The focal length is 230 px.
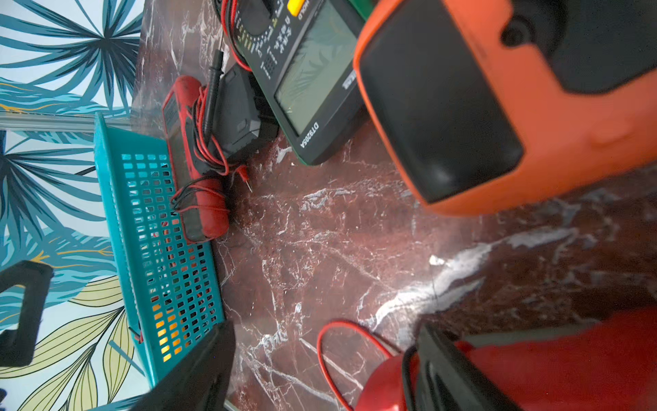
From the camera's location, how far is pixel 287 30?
0.460 ft

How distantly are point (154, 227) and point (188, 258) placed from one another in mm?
60

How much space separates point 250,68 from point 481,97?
0.162 m

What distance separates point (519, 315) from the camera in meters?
0.107

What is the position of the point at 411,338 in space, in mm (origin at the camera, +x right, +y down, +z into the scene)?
(57, 82, 149)

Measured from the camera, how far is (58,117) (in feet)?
2.090

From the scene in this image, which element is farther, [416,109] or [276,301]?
[276,301]

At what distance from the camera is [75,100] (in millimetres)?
614

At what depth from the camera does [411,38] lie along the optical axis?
70mm

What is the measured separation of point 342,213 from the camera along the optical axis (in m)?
0.173

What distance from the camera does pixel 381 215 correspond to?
0.494 feet

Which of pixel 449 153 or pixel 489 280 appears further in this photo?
pixel 489 280

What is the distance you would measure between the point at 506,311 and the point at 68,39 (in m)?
0.800

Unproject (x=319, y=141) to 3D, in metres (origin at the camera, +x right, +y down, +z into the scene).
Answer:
(-0.002, -0.035, 0.144)

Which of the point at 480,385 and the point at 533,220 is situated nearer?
the point at 480,385

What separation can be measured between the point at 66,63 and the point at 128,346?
2.194 feet

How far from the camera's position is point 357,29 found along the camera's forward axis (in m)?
0.114

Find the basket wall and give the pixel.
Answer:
[117,213]
